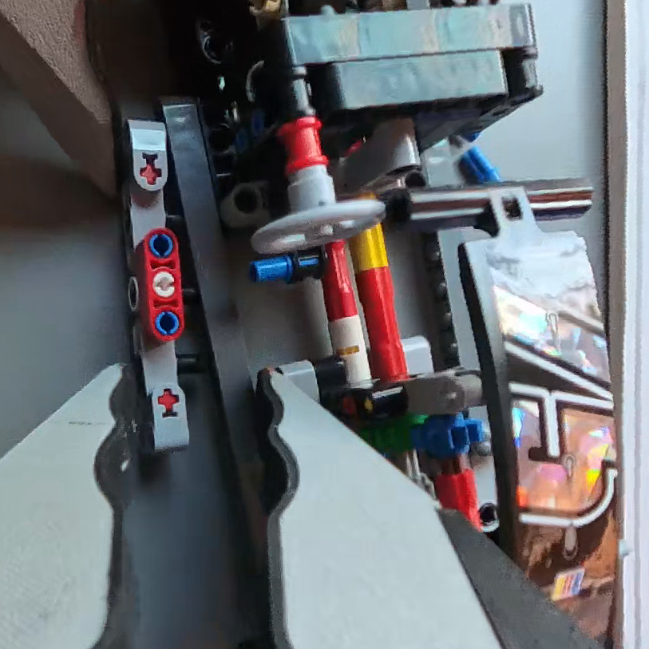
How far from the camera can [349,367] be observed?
142mm

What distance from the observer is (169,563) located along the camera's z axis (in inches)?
5.72

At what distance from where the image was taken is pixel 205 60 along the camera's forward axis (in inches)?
5.86

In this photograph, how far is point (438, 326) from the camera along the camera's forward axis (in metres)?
0.185

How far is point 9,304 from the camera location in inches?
5.42

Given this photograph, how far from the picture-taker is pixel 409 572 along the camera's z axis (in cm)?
8.3

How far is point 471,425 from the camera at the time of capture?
128mm
